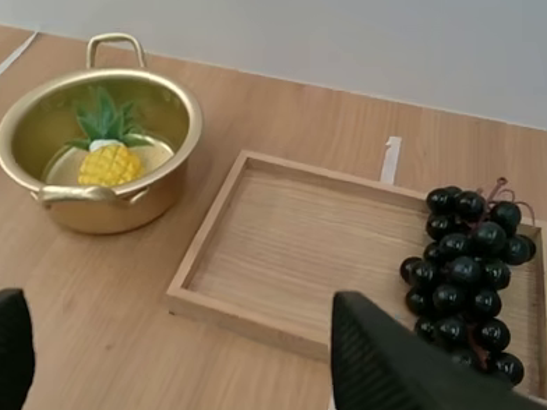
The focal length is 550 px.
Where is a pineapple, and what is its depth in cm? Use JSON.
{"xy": [110, 163], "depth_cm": 43.2}
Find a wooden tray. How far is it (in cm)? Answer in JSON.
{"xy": [310, 247], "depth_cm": 42.9}
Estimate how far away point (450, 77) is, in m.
0.538
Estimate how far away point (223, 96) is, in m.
0.584
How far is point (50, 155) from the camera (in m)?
0.493
